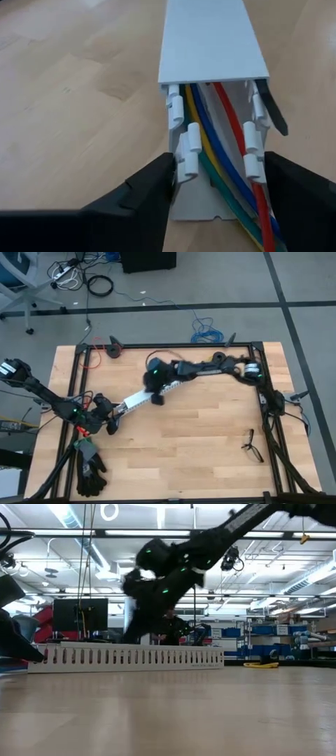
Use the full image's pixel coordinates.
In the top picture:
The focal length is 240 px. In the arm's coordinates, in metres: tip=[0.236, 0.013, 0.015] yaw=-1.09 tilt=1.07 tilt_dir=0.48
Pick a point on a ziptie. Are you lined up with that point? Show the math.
Ziptie: pixel (274, 111)
Where the gripper would land if it went straight down: (222, 163)
Error right in the image ≈ 0.020 m
Error up in the image ≈ 0.009 m
Image right, in the arm's axes = (cos(yaw), sin(yaw)) = (cos(-1.09), sin(-1.09)) = (0.462, -0.887)
Image up, in the arm's axes = (-sin(yaw), cos(yaw)) = (0.887, 0.462)
Move = error right × image right + error up × image up = 0.020 × (0.462, -0.887) + 0.009 × (0.887, 0.462) = (0.017, -0.014) m
Target = tip + move = (0.236, 0.013) + (0.017, -0.014) = (0.253, -0.001) m
Distance to move = √(0.017² + (-0.014)²) = 0.022 m
Lined up (within 0.02 m)? 0.022 ≥ 0.02, so no
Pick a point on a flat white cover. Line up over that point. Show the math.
Flat white cover: pixel (209, 37)
Where the gripper would land if it went straight down: (222, 163)
Error right in the image ≈ -0.005 m
Error up in the image ≈ 0.051 m
Image right, in the arm's axes = (cos(yaw), sin(yaw)) = (cos(-1.09), sin(-1.09)) = (0.462, -0.887)
Image up, in the arm's axes = (-sin(yaw), cos(yaw)) = (0.887, 0.462)
Move = error right × image right + error up × image up = -0.005 × (0.462, -0.887) + 0.051 × (0.887, 0.462) = (0.043, 0.028) m
Target = tip + move = (0.236, 0.013) + (0.043, 0.028) = (0.279, 0.041) m
Distance to move = √(0.043² + 0.028²) = 0.051 m
Lined up before the move (within 0.02 m)? 0.051 ≥ 0.02, so no
